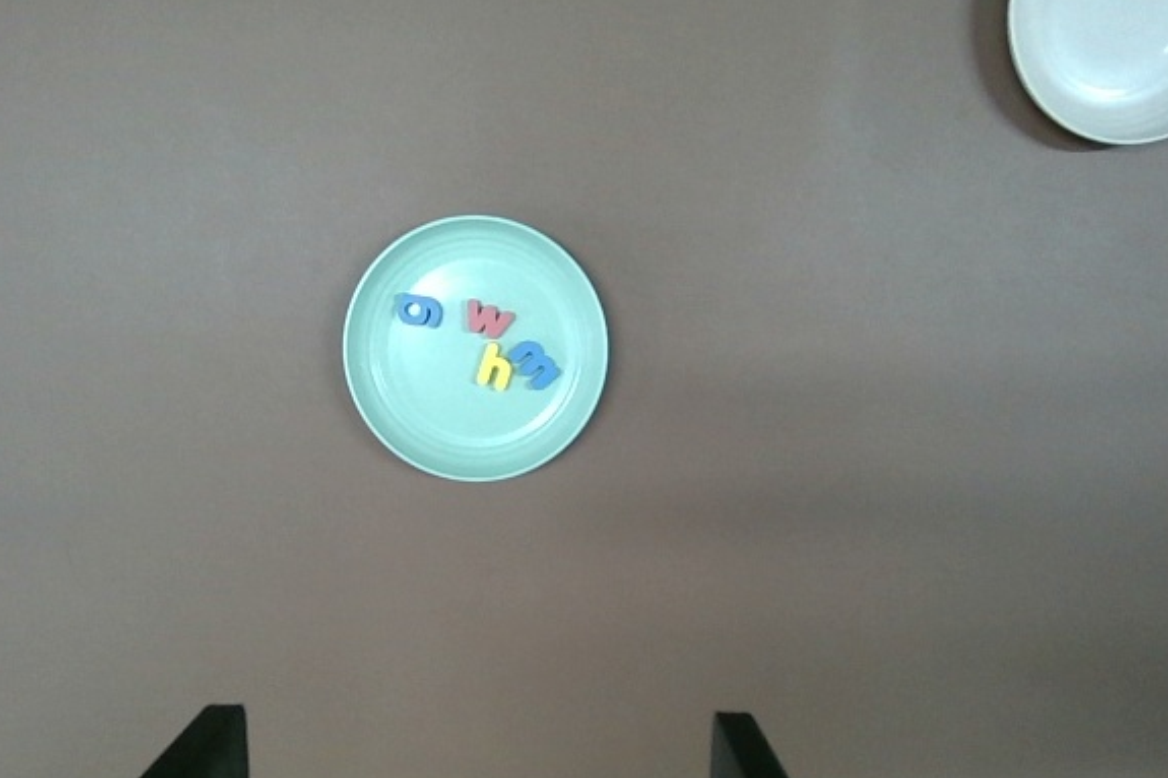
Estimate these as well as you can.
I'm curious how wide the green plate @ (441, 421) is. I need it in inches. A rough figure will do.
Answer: 8 inches.
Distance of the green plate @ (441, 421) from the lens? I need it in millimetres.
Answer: 623 millimetres.
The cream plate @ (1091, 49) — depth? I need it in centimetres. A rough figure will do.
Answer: 59 centimetres.
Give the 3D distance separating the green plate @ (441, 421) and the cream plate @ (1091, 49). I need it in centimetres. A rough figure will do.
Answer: 56 centimetres.
